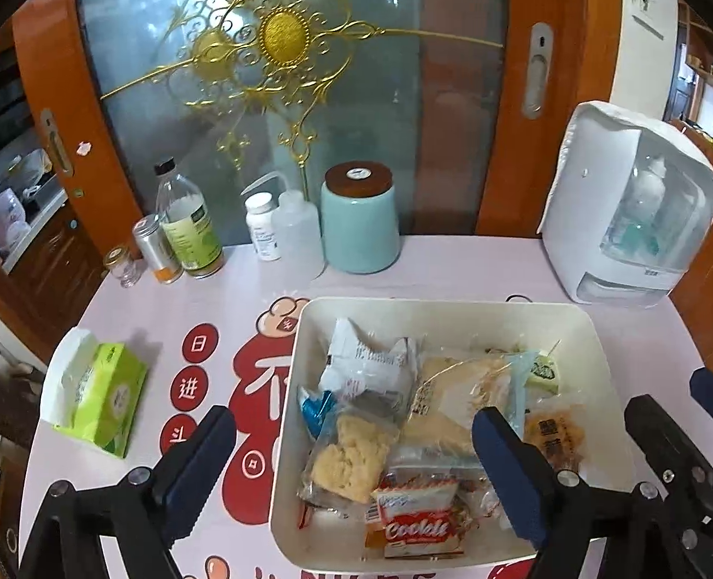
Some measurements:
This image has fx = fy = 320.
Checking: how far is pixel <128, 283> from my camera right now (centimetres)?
approx. 47.4 cm

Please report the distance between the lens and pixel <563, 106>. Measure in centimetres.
approx. 35.6 cm

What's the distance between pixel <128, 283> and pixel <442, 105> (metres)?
approx. 0.596 m

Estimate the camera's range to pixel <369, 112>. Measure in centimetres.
approx. 41.7 cm

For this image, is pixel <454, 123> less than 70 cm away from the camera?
yes

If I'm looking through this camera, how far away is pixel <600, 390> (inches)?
approx. 9.7 in

